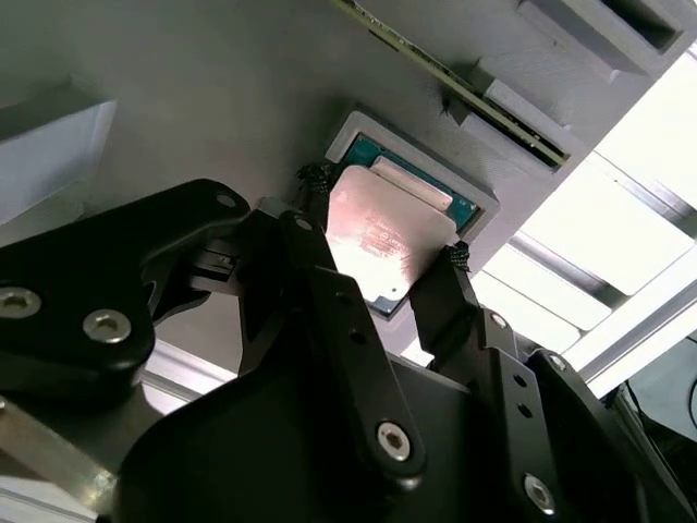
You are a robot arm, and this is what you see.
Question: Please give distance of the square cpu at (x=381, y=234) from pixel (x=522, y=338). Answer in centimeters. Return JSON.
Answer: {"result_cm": 9.5}

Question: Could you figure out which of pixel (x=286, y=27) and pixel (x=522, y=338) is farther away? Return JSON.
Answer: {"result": "pixel (x=522, y=338)"}

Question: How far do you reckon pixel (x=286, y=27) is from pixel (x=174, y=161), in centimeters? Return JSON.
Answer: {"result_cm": 6.0}

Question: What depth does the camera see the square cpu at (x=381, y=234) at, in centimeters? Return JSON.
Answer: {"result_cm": 14.3}

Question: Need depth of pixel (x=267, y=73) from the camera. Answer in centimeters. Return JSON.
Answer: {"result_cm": 13.5}

